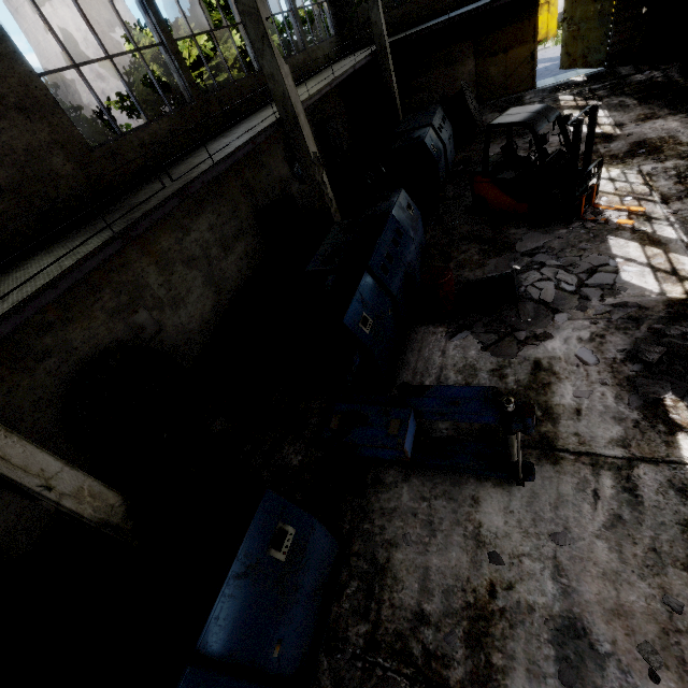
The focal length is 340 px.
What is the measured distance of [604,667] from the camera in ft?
10.9

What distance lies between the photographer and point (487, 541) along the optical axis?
172 inches

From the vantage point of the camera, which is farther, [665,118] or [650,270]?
[665,118]

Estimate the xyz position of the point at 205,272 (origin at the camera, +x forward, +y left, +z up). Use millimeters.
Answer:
(9758, 3918, 2028)

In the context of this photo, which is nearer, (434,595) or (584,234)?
(434,595)

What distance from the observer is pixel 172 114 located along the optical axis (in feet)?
28.9

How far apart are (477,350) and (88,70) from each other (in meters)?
104

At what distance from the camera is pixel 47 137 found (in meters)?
6.44

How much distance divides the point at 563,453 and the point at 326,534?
345 centimetres

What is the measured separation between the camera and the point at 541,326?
256 inches

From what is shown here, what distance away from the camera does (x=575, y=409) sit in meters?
5.19

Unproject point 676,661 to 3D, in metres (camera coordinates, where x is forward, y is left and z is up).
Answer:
(3.21, -3.11, -2.97)

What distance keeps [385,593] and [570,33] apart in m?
24.5

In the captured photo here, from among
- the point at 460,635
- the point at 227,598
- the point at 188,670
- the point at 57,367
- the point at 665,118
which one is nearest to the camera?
the point at 188,670

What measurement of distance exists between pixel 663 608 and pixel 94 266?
794 centimetres

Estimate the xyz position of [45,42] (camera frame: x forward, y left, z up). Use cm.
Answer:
(7081, 6141, 6207)

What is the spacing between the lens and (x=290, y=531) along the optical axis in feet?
12.9

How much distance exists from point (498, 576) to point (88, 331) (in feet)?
27.0

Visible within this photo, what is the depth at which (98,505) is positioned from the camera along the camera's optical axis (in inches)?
174

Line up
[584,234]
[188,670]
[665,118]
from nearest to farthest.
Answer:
[188,670] < [584,234] < [665,118]

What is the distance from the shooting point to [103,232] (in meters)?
5.41

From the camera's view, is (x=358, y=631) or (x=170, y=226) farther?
(x=170, y=226)

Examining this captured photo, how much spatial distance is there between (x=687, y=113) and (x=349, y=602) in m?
15.9
